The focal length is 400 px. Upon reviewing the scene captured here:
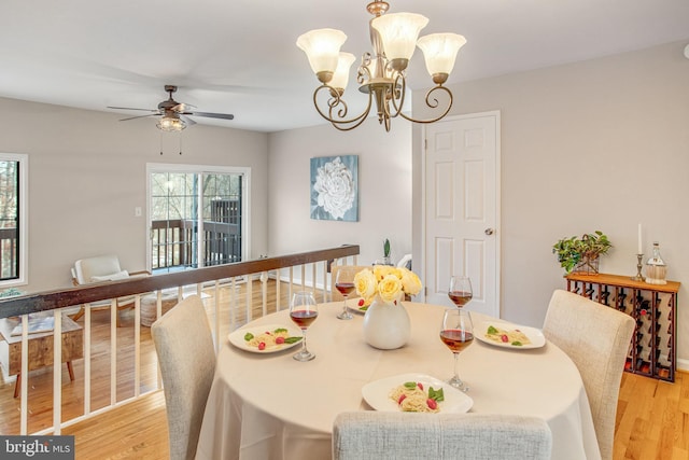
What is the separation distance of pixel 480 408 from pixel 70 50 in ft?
11.7

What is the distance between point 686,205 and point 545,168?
980mm

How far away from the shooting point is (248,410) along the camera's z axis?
106 centimetres

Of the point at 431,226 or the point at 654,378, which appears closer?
the point at 654,378

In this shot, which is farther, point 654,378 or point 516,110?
point 516,110

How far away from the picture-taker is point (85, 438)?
214 centimetres

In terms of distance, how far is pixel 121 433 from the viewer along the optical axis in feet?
7.24

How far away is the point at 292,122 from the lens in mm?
5984

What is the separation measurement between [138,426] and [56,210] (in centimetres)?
367

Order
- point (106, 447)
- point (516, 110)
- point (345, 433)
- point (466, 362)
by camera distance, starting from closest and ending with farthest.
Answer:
point (345, 433)
point (466, 362)
point (106, 447)
point (516, 110)

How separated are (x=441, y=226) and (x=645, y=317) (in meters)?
1.74

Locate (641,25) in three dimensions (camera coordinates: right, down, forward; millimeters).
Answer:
(1902, -1312, 2596)

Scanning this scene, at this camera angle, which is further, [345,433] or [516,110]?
[516,110]

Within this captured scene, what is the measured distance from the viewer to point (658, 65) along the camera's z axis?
2951 millimetres

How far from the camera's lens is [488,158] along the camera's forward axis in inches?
145

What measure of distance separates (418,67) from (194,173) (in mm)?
4072

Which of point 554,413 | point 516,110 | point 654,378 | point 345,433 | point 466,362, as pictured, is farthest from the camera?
point 516,110

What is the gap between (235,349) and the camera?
4.70 feet

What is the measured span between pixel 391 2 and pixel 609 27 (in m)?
1.49

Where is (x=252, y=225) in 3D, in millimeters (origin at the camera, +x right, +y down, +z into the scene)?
(-1570, -73, 6902)

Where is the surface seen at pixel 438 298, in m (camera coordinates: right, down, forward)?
(0.93, 0.68, 4.00)

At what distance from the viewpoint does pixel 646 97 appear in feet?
9.84

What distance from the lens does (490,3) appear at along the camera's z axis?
2297 mm
